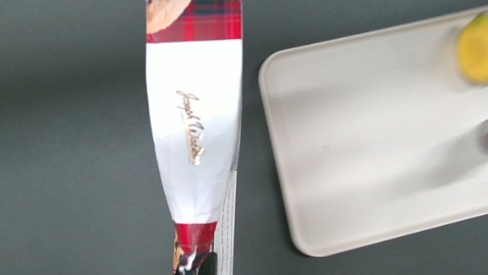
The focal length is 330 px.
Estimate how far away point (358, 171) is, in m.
0.422
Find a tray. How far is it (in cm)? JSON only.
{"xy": [375, 119], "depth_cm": 42.1}
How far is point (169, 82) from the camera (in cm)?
12.3
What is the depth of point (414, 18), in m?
0.421
